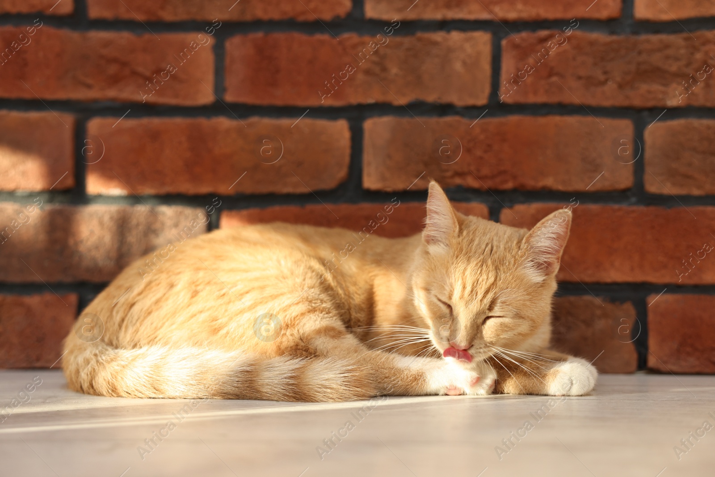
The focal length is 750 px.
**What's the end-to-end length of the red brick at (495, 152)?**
I make the red brick at (495, 152) about 21.5 cm.

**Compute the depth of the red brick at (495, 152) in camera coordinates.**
That's 60.7 cm.

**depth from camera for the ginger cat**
Approximately 55.5 cm.

